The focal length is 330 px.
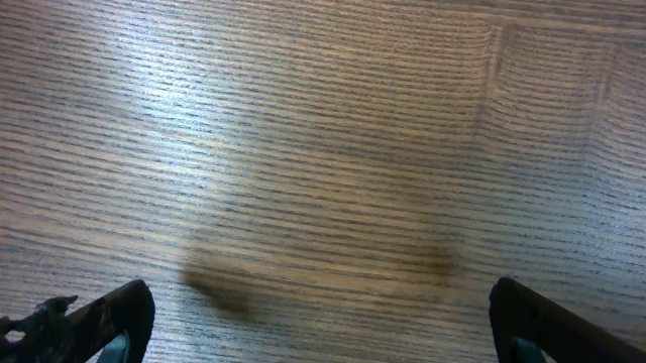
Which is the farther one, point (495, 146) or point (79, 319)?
point (495, 146)

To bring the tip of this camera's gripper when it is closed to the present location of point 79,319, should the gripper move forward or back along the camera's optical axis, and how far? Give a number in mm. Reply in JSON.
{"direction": "back", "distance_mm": 25}

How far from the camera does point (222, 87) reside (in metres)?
0.110

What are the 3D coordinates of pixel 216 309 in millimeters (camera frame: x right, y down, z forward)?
(-38, 44, 113)

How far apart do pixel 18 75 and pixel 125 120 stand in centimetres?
4.0

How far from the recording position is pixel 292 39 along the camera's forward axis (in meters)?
0.109

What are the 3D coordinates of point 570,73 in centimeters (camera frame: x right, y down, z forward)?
(8.1, -3.6, 10.7)

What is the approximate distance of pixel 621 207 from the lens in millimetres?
109

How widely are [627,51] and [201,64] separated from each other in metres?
0.140

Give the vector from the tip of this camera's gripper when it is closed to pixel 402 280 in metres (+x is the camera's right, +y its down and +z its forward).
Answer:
(0.027, 0.000, 0.016)

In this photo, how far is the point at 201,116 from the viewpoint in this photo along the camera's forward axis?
0.362 feet

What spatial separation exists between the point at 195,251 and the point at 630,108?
15.3 centimetres

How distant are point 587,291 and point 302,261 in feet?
0.320

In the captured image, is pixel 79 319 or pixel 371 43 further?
pixel 371 43

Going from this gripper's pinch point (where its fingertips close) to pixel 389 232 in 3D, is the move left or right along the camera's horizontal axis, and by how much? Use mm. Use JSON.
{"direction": "right", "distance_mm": 23}

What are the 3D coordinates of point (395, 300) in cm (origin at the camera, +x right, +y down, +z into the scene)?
(2.4, 4.1, 11.2)

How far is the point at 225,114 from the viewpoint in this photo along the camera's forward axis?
11.0 cm

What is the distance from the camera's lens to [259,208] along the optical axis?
11.1 centimetres

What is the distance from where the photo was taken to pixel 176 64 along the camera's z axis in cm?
11.0

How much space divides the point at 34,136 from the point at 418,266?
0.458 ft

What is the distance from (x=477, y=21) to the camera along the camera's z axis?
107 mm

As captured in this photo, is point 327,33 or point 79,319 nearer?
point 79,319

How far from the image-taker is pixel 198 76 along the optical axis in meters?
0.110

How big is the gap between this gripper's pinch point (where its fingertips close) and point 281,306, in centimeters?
2.4

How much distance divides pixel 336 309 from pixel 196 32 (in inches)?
4.13
